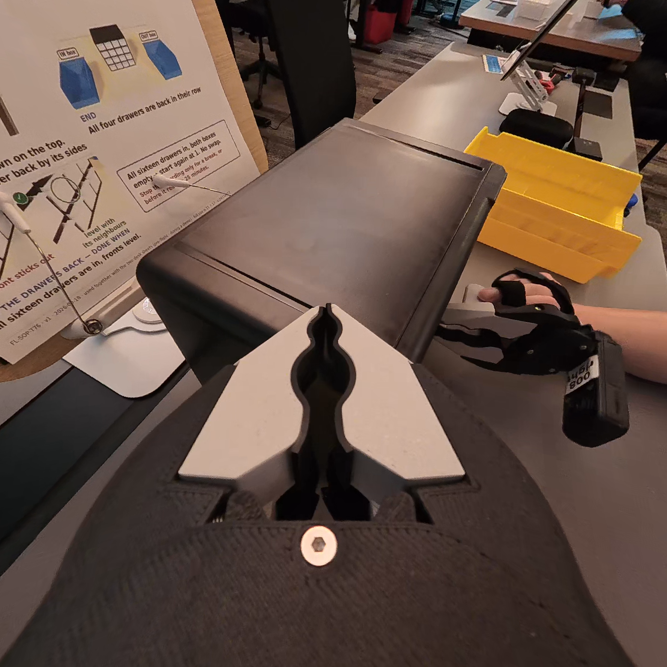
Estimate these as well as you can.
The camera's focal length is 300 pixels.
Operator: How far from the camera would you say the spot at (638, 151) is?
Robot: About 8.1ft.
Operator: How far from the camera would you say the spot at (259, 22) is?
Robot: About 7.1ft.
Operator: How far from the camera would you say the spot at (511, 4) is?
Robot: About 5.3ft.
